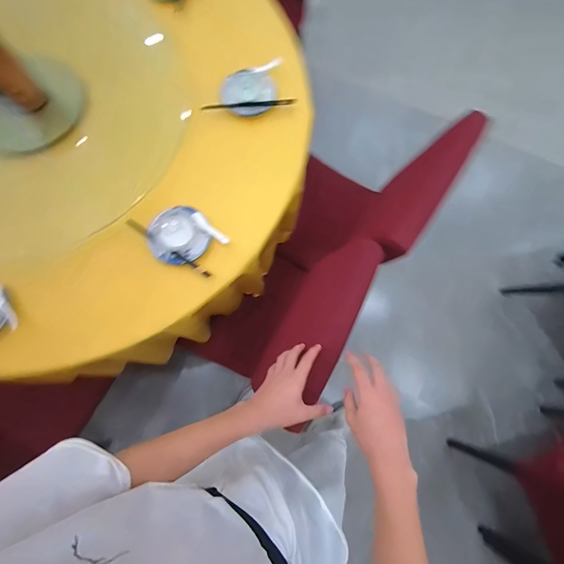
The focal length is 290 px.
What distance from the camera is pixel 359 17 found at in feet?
6.05

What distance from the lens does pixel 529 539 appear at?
1.28 m

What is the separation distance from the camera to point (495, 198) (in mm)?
2149

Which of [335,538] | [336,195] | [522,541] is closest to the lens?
[335,538]

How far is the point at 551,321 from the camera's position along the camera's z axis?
1.54 m

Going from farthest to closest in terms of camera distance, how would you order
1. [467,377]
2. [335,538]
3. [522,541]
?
[467,377]
[522,541]
[335,538]

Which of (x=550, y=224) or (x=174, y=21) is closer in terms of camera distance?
(x=174, y=21)

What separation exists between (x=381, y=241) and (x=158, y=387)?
4.547 ft

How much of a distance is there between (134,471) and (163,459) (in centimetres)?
3.5

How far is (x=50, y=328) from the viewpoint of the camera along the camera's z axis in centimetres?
87.9

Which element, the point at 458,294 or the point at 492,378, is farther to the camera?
the point at 458,294

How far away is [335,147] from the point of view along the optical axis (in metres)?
2.20

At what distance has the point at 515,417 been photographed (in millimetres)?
1552

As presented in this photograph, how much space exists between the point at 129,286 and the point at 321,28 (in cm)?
196.4

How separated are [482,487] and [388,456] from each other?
150.9 centimetres

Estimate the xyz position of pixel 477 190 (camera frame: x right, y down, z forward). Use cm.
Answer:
(149.2, -69.6, 222.3)

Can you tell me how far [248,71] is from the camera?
90.4cm

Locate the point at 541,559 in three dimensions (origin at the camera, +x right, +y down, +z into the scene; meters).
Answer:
(1.110, 1.185, 1.246)

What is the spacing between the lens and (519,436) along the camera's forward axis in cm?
151.1

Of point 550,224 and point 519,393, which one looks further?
point 550,224

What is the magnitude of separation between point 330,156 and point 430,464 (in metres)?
2.08

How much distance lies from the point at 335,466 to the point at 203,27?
1592 millimetres

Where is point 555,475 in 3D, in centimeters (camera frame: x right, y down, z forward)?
(123.4, 87.1, 131.3)
